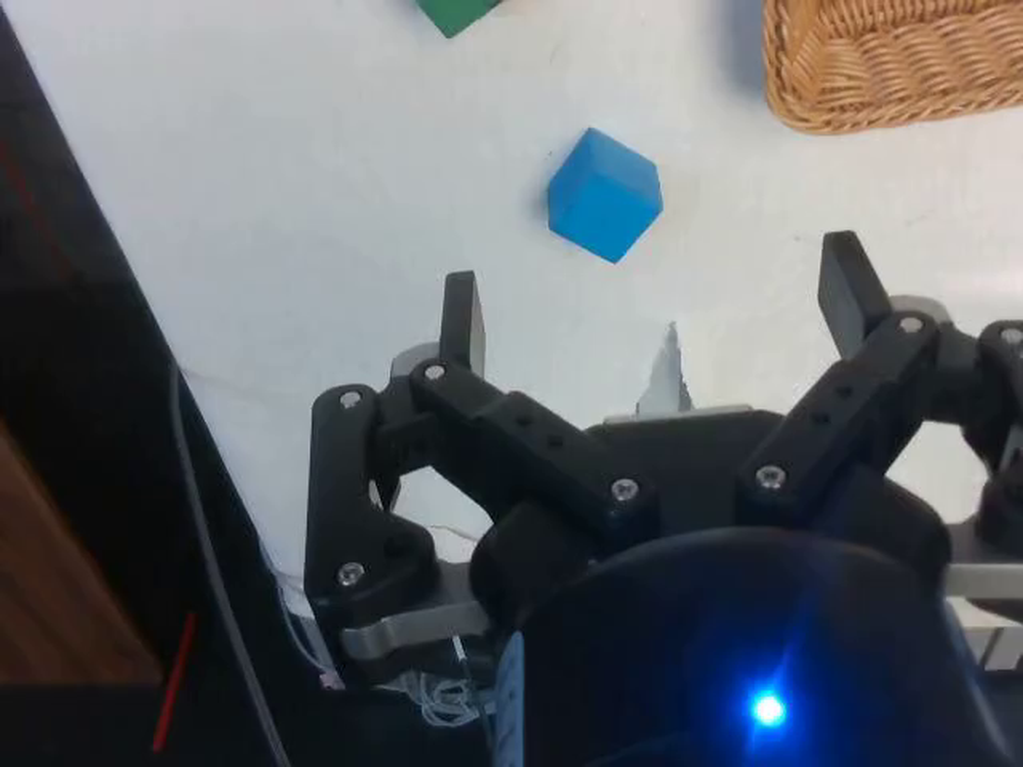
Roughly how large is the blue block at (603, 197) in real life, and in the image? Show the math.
Actual size ≈ 6.8 cm
Endpoints: (576, 244), (632, 150)
Size in the image = sqrt((632 - 576)^2 + (244 - 150)^2) = 109 px
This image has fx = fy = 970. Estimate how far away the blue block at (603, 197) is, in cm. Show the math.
Depth = focal length * actual size / size in the image = 970 * 6.8 / 109 = 60.5 cm
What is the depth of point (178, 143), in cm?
60.1
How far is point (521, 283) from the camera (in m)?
0.672
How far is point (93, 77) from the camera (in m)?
0.571
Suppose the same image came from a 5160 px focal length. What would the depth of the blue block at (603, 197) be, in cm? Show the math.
Depth = focal length * actual size / size in the image = 5160 * 6.8 / 109 = 321.9 cm
